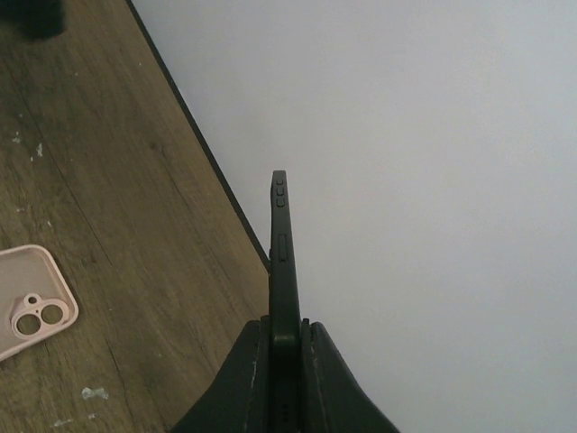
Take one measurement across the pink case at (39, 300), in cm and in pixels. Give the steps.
Physical size ≈ 7.8 cm
Edges: (39, 246), (39, 341)
Size in pixels = 341 − 246 = 95 px
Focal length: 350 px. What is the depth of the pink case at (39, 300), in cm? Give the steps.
Distance = focal length × physical size / size in pixels = 350 × 7.8 / 95 = 28.7 cm
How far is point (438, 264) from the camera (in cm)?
45.0
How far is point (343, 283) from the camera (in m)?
0.520
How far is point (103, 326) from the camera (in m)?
0.314
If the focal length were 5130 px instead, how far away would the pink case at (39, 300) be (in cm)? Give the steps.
Distance = focal length × physical size / size in pixels = 5130 × 7.8 / 95 = 421.2 cm
